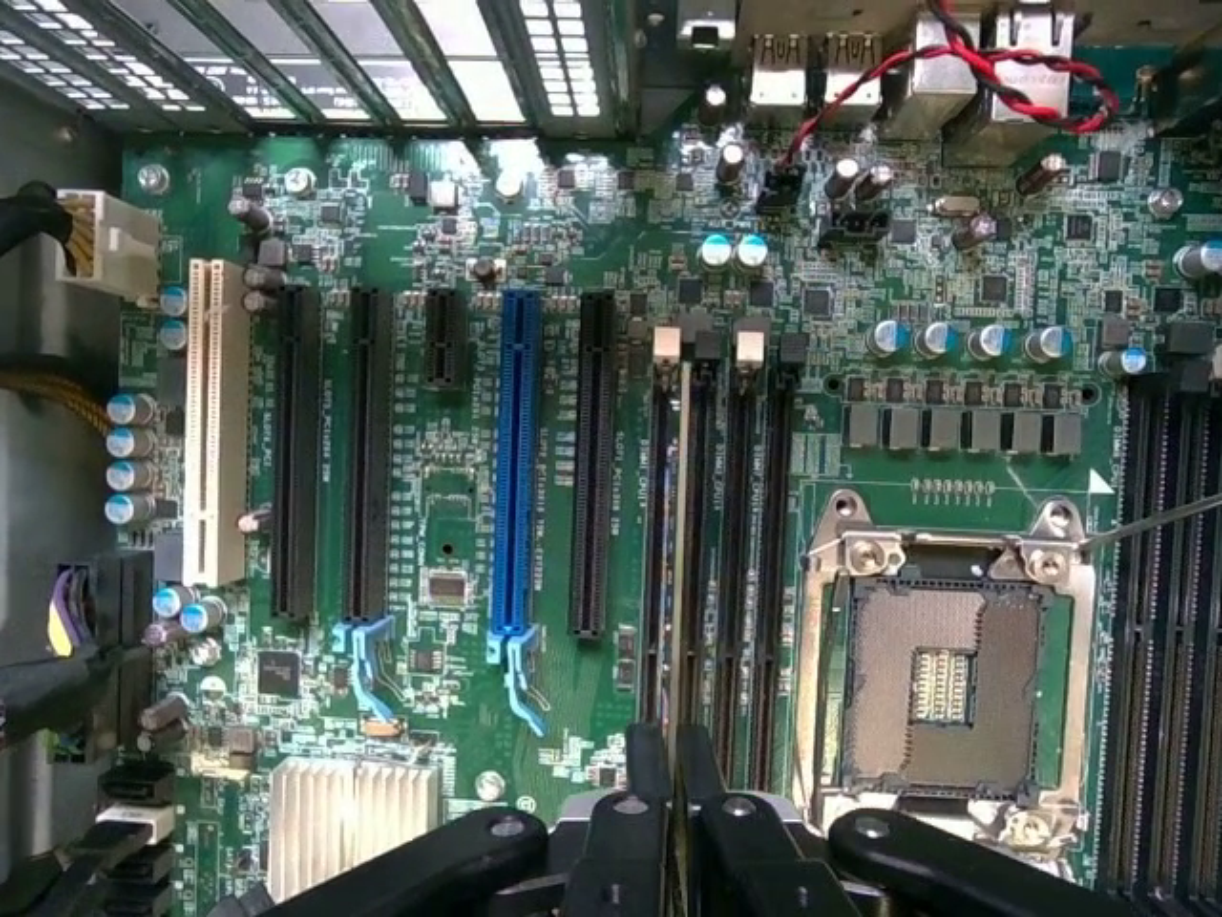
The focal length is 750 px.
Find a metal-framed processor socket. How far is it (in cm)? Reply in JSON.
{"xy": [946, 677], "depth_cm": 20.1}
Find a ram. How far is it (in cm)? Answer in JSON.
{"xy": [678, 554], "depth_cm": 20.1}
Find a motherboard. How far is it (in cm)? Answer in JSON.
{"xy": [442, 497], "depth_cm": 20.8}
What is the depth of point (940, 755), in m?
0.200
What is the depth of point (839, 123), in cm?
19.4
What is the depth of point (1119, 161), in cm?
19.3
